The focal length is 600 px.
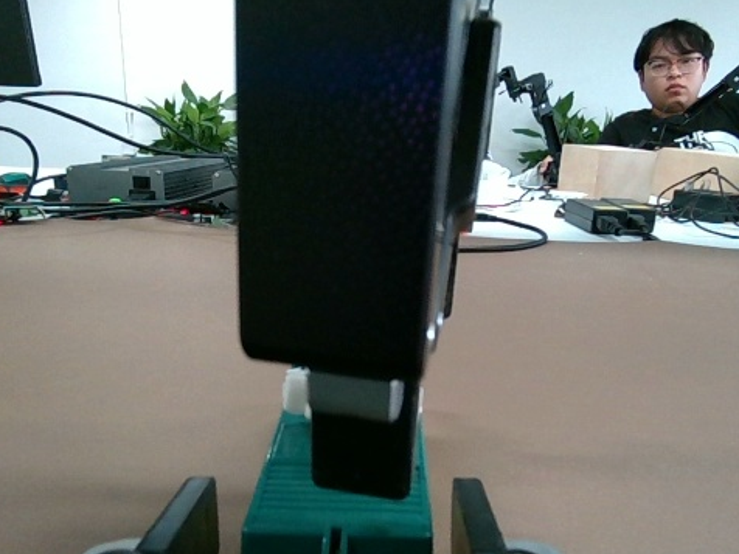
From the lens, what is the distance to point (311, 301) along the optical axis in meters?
0.094

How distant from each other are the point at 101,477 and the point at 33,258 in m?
0.357

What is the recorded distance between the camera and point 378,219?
0.088 meters

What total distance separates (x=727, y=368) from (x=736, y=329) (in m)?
0.078

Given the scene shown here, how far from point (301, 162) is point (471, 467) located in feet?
0.509

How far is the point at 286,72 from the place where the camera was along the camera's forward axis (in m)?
0.085

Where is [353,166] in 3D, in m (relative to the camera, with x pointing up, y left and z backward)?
(0.016, 0.002, -0.087)

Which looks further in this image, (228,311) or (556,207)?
(556,207)

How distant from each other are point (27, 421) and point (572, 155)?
1.081 meters

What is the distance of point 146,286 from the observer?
0.424 m

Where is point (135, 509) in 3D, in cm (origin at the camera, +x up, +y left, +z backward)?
(-7.2, 7.2, -18.4)

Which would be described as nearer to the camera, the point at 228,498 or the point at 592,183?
the point at 228,498

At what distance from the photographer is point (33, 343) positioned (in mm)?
314

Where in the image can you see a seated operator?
(691, 86)

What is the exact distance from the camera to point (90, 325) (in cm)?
34.6

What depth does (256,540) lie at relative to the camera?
5.15 inches

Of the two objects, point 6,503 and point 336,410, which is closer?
point 336,410

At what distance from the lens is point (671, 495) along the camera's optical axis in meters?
0.195
